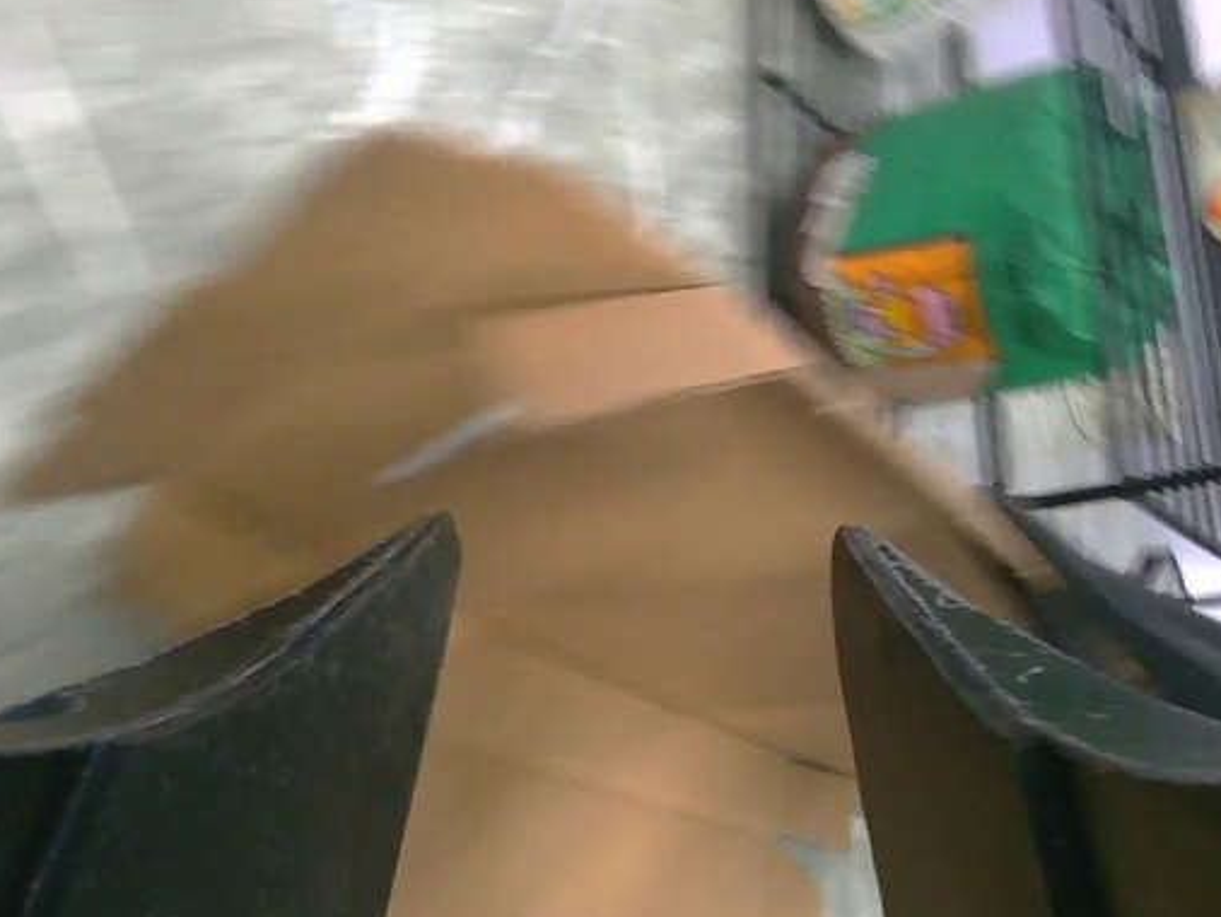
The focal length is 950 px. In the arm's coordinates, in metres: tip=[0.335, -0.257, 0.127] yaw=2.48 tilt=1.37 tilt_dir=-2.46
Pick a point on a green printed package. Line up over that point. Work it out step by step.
Green printed package: at (951, 244)
Where the gripper would land: (303, 626)
Offset right in the picture ≈ 0.167 m
Offset up in the picture ≈ 0.144 m
Picture right, in the arm's axes = (cos(yaw), sin(yaw)) = (cos(2.48), sin(2.48)) = (-0.789, 0.614)
Picture up, in the arm's axes = (-sin(yaw), cos(yaw)) = (-0.614, -0.789)
Move = offset right × picture right + offset up × picture up = 0.167 × (-0.789, 0.614) + 0.144 × (-0.614, -0.789) = (-0.220, -0.011) m
Goal = tip + move = (0.335, -0.257) + (-0.220, -0.011) = (0.115, -0.268) m
Length of the move = √((-0.220)² + (-0.011)²) = 0.220 m
Lined up to begin with (within 0.02 m)? 0.220 ≥ 0.02, so no
